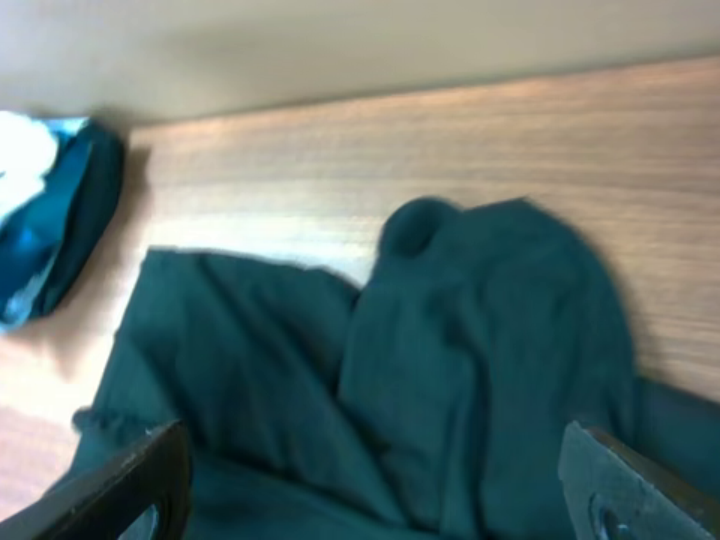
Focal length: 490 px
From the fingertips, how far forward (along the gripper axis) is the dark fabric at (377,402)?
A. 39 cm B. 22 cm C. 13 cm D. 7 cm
B
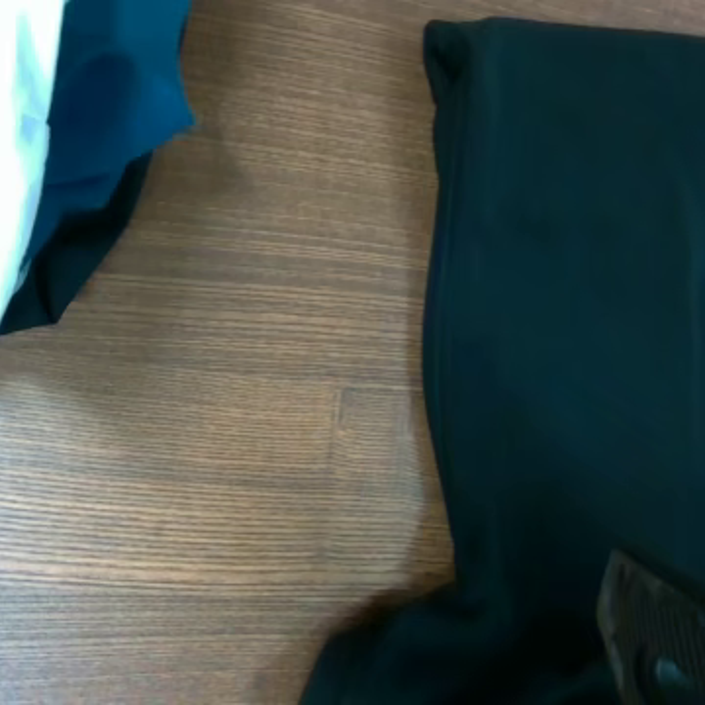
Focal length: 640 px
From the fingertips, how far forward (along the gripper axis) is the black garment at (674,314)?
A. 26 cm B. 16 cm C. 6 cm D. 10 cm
A
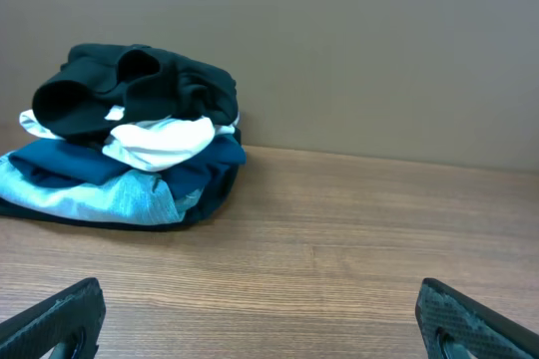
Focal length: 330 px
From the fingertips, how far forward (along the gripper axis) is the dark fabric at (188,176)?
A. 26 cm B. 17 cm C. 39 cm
A
